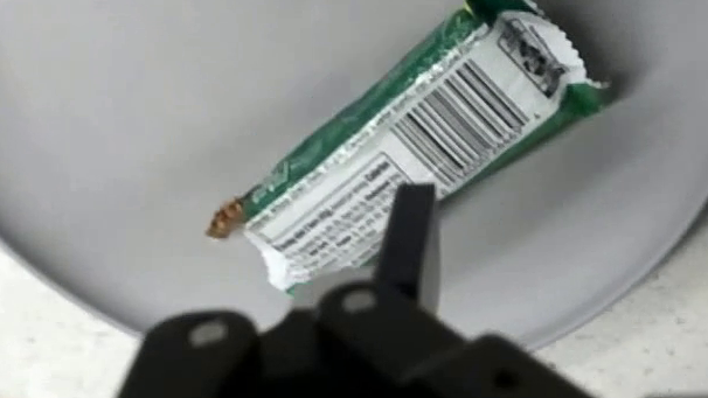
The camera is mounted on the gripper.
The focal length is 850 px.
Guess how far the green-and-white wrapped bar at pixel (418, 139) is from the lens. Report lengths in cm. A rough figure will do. Seen from the camera, the green-and-white wrapped bar at pixel (418, 139) lies at a depth of 24cm.
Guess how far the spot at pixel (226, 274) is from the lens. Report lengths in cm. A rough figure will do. Seen from the camera, the spot at pixel (226, 274) lies at a depth of 31cm.
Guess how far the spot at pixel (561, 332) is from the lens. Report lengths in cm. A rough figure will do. Seen from the camera, the spot at pixel (561, 332) lies at a depth of 28cm.
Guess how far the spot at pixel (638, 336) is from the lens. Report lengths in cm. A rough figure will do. Seen from the camera, the spot at pixel (638, 336) lies at a depth of 29cm.
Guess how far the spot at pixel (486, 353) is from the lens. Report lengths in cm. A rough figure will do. Seen from the camera, the spot at pixel (486, 353) lies at a depth of 10cm.
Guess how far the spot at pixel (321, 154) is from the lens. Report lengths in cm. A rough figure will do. Seen from the camera, the spot at pixel (321, 154) lies at a depth of 26cm.
